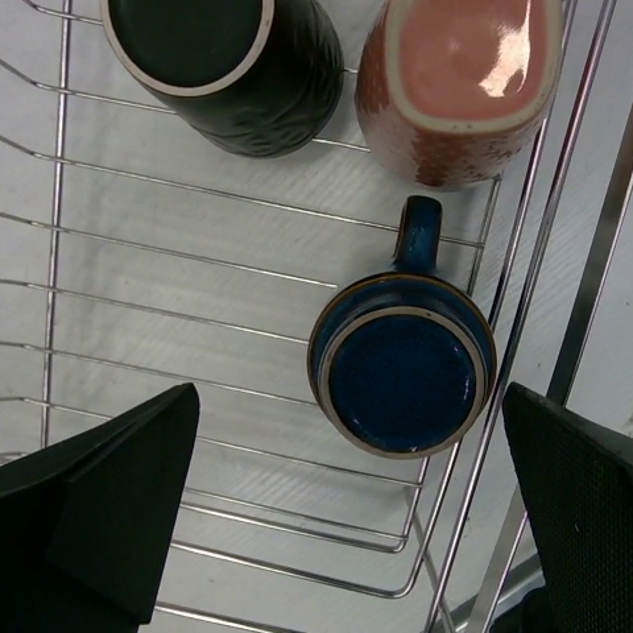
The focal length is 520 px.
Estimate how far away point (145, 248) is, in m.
0.262
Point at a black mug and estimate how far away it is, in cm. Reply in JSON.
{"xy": [249, 71], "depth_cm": 14.1}
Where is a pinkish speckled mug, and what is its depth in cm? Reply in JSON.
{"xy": [456, 82], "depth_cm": 12.7}
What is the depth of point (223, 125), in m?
0.168
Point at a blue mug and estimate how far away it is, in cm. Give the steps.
Location: (401, 356)
Edges: (348, 286), (489, 394)
Apparent size = √((489 - 348)² + (394 - 286)²) = 178 px
Actual size ≈ 5.6 cm
Depth = focal length × actual size / apparent size = 520 × 5.6 / 178 = 16.4 cm
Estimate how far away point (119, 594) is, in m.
0.100
